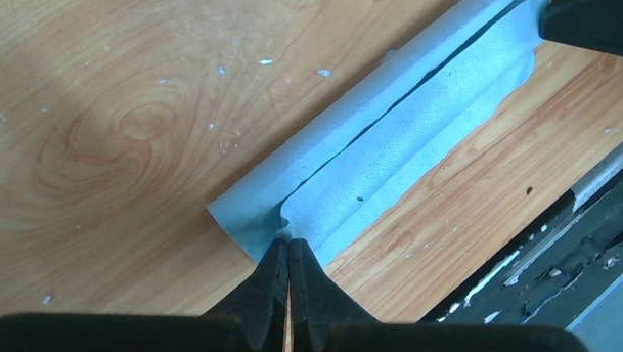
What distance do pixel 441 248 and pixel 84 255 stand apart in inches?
6.18

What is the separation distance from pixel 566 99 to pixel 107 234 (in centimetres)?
21.1

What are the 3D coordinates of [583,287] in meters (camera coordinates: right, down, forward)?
(0.189, 0.078, 0.311)

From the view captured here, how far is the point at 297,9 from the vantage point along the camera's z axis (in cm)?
13.1

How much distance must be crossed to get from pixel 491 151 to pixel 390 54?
8.1 cm

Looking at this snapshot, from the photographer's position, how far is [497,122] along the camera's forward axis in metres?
0.199

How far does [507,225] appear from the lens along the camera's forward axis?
237mm

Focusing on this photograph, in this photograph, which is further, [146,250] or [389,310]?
[389,310]

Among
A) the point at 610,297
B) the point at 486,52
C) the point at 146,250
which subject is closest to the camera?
the point at 146,250

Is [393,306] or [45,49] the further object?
[393,306]

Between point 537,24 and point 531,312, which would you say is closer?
point 537,24

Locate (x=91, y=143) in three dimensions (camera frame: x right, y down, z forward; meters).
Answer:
(-0.059, -0.009, 0.116)

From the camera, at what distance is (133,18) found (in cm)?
11.0

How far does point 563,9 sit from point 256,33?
0.344 ft

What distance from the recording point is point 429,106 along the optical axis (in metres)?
0.159

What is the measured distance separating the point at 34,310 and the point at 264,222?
7.3 centimetres

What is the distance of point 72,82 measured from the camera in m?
0.108

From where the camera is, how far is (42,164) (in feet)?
0.365

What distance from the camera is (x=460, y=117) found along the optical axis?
6.82 inches

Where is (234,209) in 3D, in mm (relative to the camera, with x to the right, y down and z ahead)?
(-24, 11, 139)

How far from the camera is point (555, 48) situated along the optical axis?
0.654ft

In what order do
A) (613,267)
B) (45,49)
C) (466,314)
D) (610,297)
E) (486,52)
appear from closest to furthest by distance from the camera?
(45,49), (486,52), (466,314), (613,267), (610,297)

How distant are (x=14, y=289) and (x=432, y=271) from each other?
17.5cm
